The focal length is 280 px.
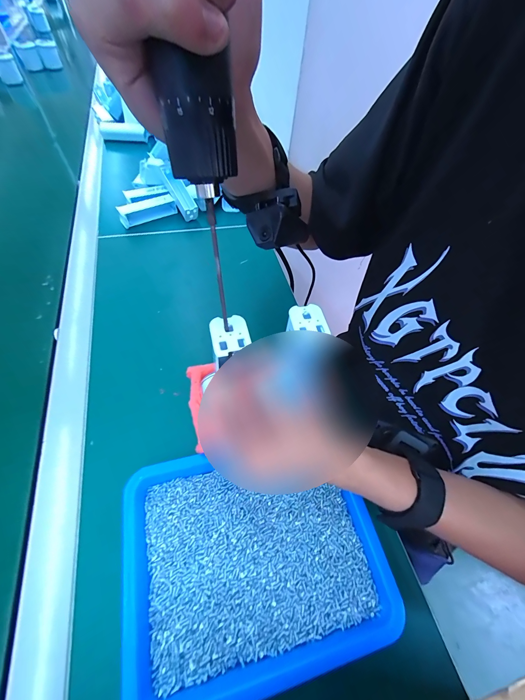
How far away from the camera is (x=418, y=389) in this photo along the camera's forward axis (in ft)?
0.97

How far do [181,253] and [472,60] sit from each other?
16.38 inches

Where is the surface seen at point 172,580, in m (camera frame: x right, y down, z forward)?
(-0.078, 0.199, 0.239)

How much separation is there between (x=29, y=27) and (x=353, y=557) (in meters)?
2.89

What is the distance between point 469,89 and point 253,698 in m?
0.43

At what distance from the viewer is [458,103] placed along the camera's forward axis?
0.600 ft

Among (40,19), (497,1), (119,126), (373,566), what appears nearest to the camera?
(497,1)

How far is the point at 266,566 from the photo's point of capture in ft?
0.81

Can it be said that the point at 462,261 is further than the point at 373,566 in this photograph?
No

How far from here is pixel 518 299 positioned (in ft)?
0.62

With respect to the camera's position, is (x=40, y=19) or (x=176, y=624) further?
(x=40, y=19)

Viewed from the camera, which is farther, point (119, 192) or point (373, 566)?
point (119, 192)

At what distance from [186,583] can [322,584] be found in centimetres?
11.8

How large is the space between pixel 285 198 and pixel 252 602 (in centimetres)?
33.4

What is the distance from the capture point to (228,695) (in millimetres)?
195

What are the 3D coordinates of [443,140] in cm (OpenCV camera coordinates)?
(12.9, -14.9, 19.7)

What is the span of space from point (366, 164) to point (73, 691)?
0.49 m

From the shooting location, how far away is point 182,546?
9.93 inches

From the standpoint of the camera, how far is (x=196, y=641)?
0.22 m

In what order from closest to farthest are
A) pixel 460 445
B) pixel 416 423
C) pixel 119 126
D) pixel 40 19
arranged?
pixel 460 445, pixel 416 423, pixel 119 126, pixel 40 19

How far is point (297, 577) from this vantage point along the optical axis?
0.799ft

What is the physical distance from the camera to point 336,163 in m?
0.28

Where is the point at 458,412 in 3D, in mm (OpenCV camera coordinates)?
(191, 61, 271)
